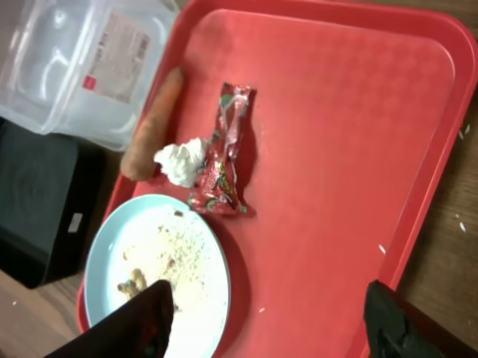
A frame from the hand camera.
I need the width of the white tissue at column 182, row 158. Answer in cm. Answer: Around 4.5 cm
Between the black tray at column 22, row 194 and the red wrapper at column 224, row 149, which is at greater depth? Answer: The black tray
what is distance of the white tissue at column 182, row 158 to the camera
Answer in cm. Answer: Around 29.8 cm
